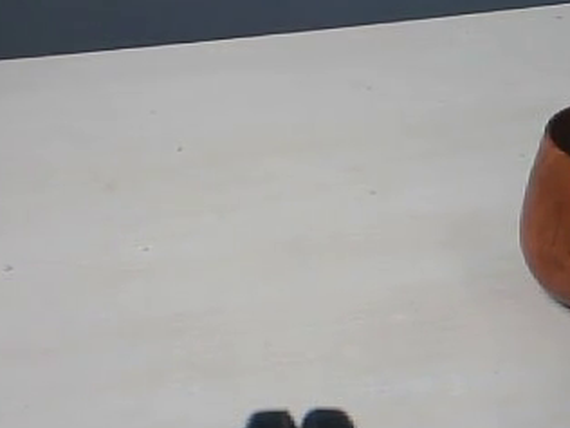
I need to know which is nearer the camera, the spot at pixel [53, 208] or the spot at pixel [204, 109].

The spot at pixel [53, 208].

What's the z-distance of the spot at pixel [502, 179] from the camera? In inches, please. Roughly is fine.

19 inches.

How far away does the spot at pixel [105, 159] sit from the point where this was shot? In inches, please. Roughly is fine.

21 inches.

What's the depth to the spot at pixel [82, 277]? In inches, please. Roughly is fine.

17 inches.

